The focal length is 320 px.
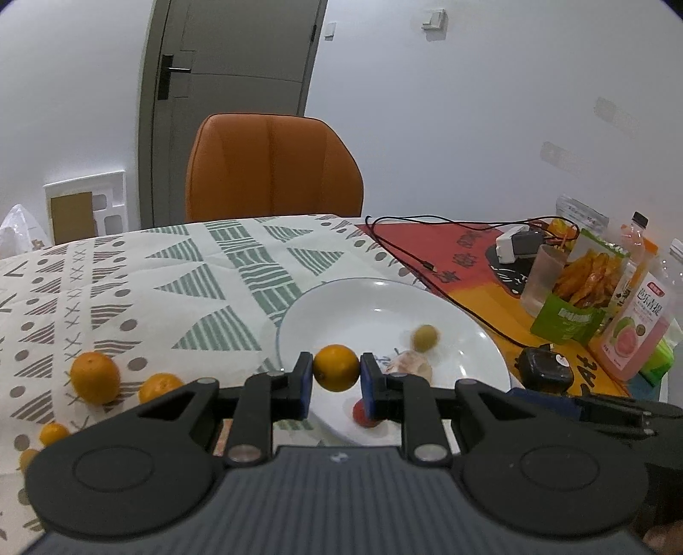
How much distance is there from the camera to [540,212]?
630mm

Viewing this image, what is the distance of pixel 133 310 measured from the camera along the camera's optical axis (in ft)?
0.835

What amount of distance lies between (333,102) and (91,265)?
128.9cm

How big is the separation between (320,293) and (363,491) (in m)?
0.241

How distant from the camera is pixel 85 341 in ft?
0.688

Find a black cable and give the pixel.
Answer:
(427, 266)

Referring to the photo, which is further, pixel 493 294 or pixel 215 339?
pixel 493 294

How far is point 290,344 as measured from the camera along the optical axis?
0.760 ft

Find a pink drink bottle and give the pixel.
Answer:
[636,337]

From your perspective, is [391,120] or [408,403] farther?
[391,120]

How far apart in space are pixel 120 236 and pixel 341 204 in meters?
0.527

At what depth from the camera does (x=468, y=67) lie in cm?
68.4

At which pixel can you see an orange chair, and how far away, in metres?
[273,171], 0.710 metres

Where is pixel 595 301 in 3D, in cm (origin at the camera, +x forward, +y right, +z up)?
(33.0, 34.7, -1.8)

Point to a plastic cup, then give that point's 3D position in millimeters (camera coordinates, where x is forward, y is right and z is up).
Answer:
(544, 278), at (380, 287, 13)

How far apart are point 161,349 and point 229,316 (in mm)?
72

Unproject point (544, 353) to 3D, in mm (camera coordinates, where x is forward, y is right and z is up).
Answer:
(295, 226, -72)

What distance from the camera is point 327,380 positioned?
130 mm

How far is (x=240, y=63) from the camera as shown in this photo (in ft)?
3.881

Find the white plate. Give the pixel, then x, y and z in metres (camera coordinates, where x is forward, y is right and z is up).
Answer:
(299, 316), at (0.259, -0.031, -0.023)

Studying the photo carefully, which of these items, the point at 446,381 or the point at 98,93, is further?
the point at 98,93

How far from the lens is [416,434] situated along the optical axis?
0.068 meters
